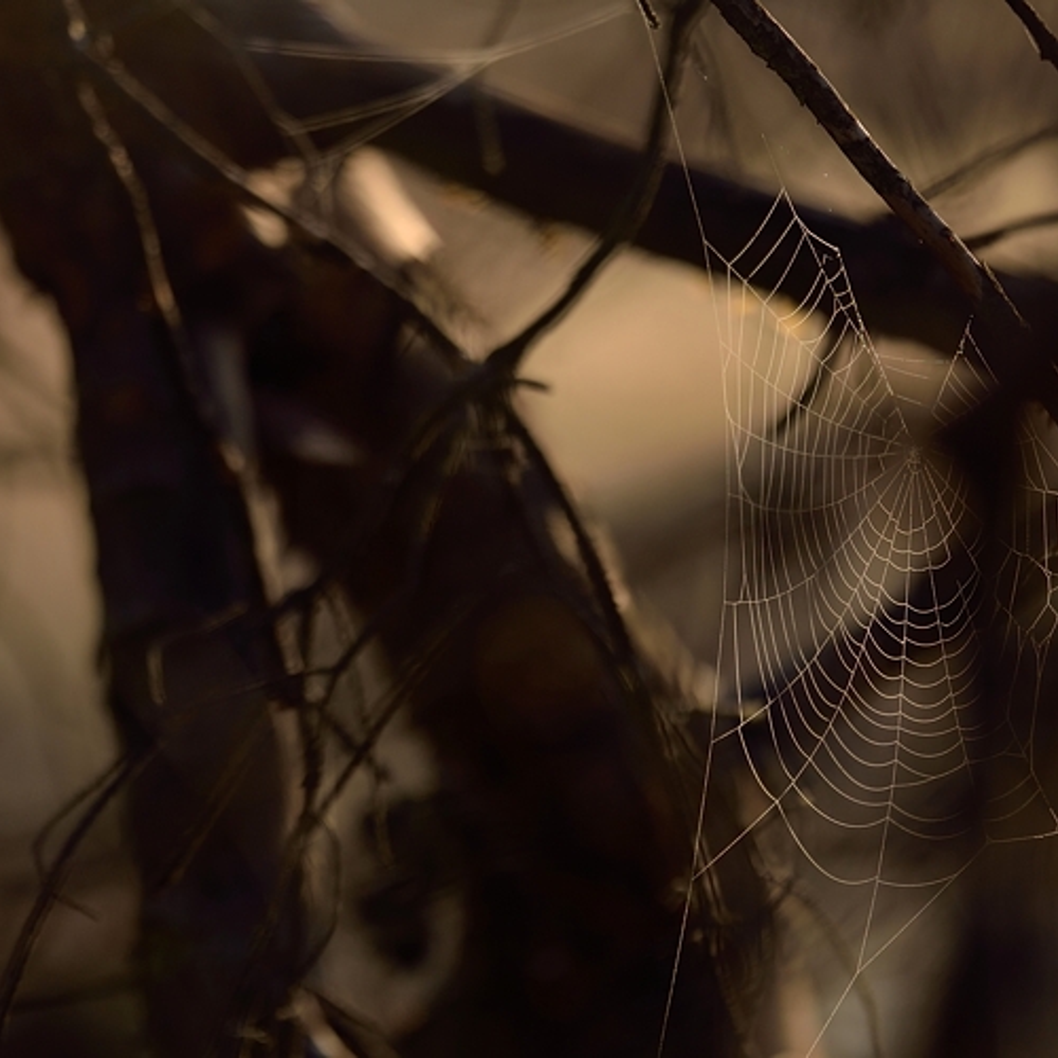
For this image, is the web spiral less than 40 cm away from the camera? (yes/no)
no
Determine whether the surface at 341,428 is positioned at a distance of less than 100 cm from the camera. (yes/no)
yes
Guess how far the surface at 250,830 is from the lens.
~49.5 cm
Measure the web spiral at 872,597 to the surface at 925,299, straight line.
~23.4 cm
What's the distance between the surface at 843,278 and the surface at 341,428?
~20.0 cm
